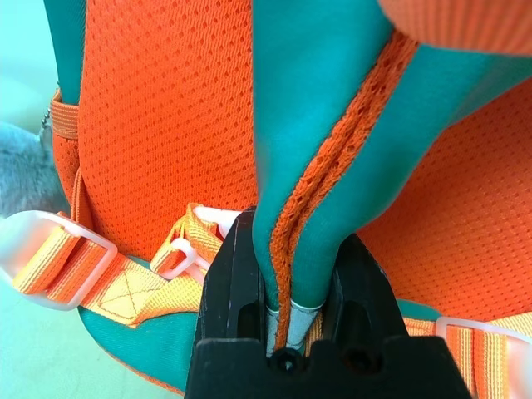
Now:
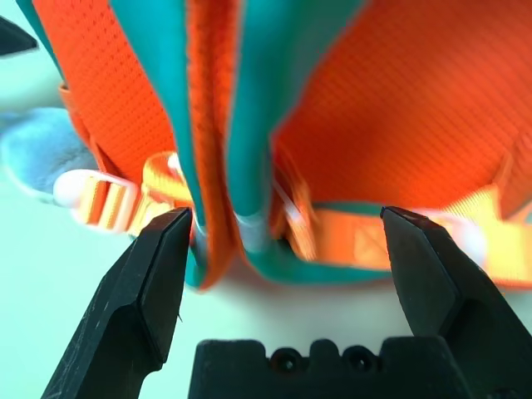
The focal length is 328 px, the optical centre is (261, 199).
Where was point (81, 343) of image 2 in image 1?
on the gripper
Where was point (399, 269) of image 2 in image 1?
on the gripper
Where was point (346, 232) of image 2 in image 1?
hidden
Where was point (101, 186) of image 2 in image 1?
[68, 240]
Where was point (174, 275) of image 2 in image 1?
on the gripper
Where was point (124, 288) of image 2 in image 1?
on the gripper
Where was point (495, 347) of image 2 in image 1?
on the gripper
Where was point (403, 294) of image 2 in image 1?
on the gripper
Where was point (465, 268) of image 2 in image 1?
on the gripper
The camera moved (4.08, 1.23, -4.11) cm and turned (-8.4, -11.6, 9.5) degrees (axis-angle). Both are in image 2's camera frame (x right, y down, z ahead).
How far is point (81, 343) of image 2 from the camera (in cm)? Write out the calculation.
Same point in image 1: it moves with the camera, so can't triangulate
Depth: about 6.9 cm
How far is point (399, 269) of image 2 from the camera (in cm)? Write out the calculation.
Same point in image 1: it moves with the camera, so can't triangulate
Depth: about 10.9 cm
